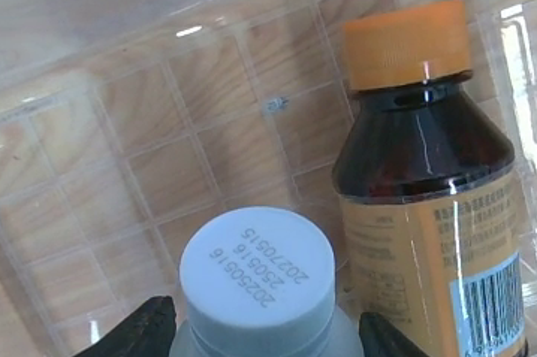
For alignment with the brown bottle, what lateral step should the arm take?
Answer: 3.5 centimeters to the right.
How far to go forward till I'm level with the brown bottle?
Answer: 1.2 centimeters.
